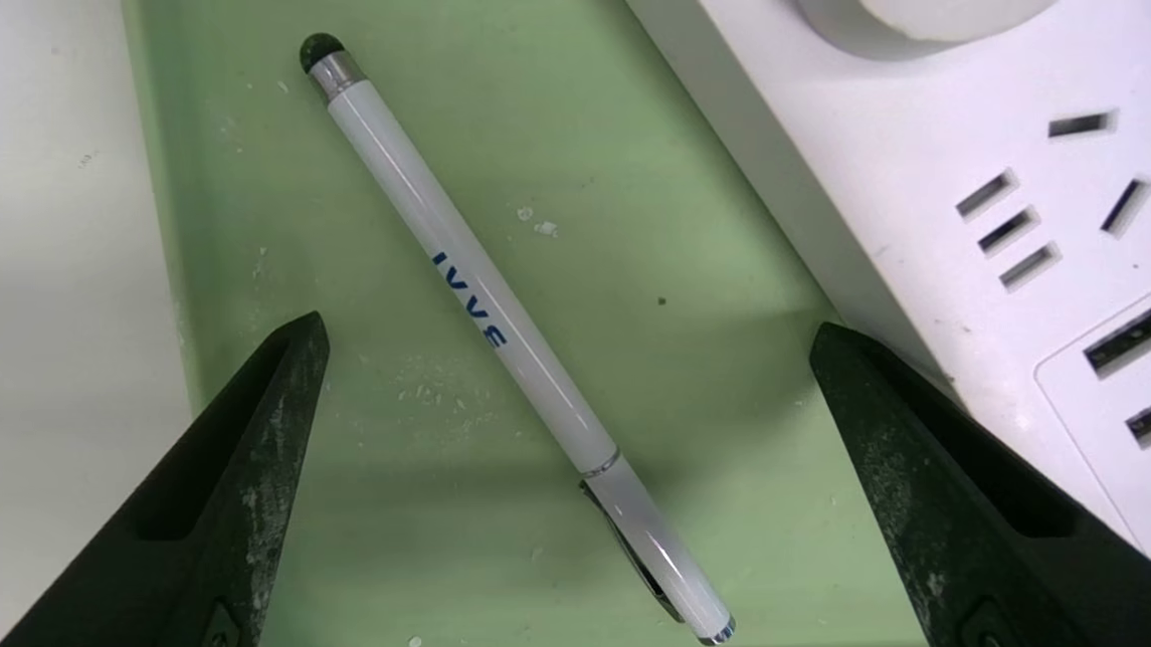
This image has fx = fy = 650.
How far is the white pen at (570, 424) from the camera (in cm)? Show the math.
Actual size ≈ 14.0 cm
Edge pixels: (308, 38), (719, 643)
Apparent size = √((719 − 308)² + (643 − 38)²) = 731 px
Distance from the camera = focal length × actual size / apparent size = 650 × 14.0 / 731 = 12.4 cm
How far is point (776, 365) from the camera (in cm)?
12.7
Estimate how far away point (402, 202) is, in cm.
11.3
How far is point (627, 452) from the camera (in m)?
0.132
